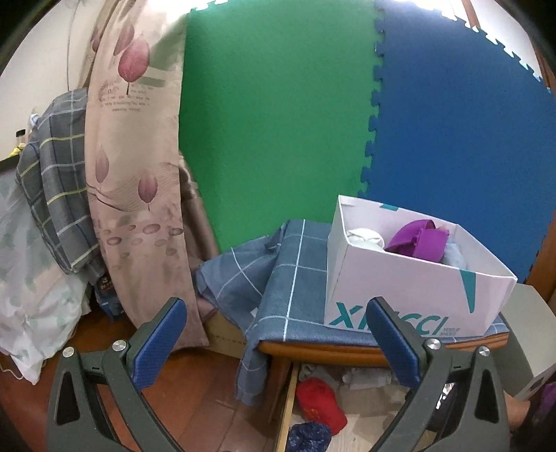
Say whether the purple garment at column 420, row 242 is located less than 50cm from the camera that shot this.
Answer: Yes.
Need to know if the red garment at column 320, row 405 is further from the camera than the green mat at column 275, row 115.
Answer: No.
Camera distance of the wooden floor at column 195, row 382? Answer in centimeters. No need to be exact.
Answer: 54cm.
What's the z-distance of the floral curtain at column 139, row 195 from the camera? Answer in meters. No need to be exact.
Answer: 0.48m.
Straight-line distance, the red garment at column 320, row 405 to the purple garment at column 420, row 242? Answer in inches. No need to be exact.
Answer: 12in.
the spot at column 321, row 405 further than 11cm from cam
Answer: Yes.
